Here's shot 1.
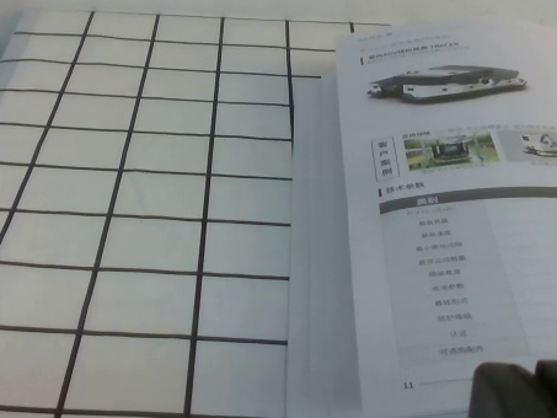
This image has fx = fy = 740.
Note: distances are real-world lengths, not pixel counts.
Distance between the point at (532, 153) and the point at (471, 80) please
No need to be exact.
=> 0.07 meters
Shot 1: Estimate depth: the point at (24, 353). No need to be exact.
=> 0.31 meters
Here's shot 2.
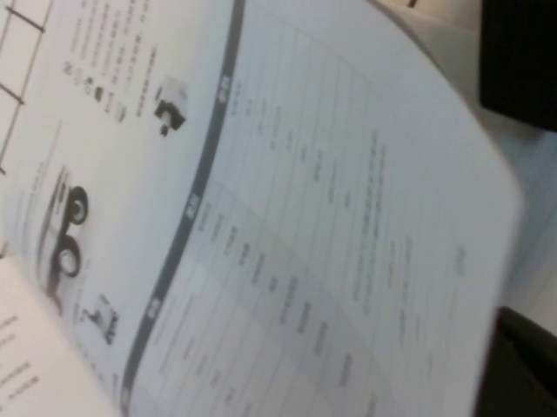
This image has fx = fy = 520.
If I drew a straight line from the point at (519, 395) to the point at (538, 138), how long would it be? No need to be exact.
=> 0.11 meters
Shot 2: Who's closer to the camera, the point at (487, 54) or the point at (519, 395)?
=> The point at (519, 395)
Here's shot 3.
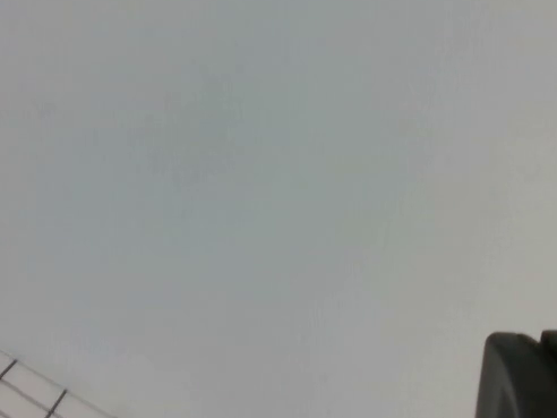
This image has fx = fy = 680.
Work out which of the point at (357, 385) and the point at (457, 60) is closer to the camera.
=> The point at (457, 60)
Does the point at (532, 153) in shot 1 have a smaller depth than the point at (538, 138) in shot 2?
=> No
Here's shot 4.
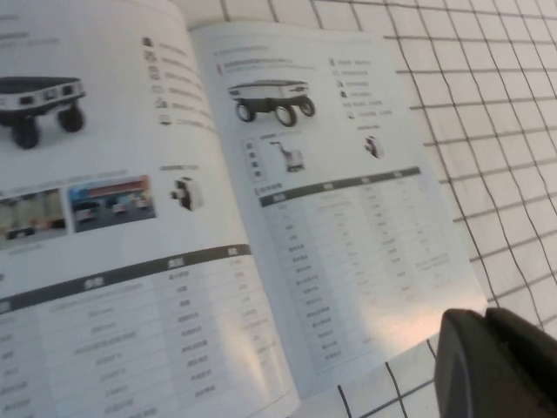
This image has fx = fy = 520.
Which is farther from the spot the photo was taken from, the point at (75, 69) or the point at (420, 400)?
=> The point at (420, 400)
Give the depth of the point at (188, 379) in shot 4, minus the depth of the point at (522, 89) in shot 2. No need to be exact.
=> 0.13 meters
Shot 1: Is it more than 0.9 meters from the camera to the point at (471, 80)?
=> No
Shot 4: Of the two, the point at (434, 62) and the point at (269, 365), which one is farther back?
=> The point at (434, 62)
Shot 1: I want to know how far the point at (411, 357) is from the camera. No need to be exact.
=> 0.27 meters
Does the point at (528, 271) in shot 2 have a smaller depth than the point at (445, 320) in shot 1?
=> Yes
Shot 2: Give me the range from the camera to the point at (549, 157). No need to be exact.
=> 0.16 meters
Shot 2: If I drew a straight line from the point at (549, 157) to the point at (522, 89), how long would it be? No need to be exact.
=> 0.02 meters
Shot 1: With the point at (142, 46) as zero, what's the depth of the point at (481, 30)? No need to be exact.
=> -0.07 meters
